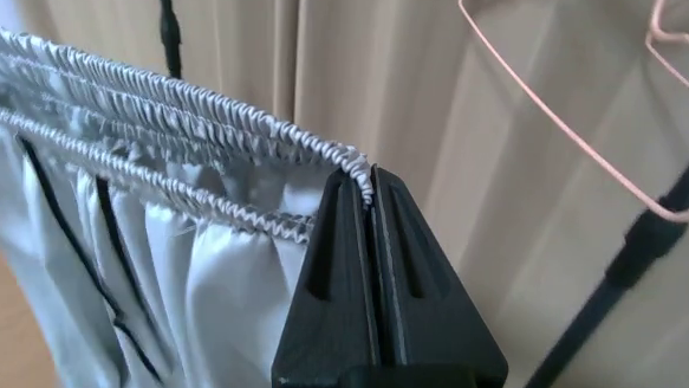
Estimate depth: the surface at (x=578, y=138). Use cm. Approximately 54.4 cm.
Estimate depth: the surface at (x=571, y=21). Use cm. Approximately 51.3 cm.
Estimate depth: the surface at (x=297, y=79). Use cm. Approximately 74.6 cm.
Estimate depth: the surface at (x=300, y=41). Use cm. Approximately 70.2 cm.
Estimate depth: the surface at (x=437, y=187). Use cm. Approximately 68.1 cm.
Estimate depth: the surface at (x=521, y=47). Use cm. Approximately 54.8 cm.
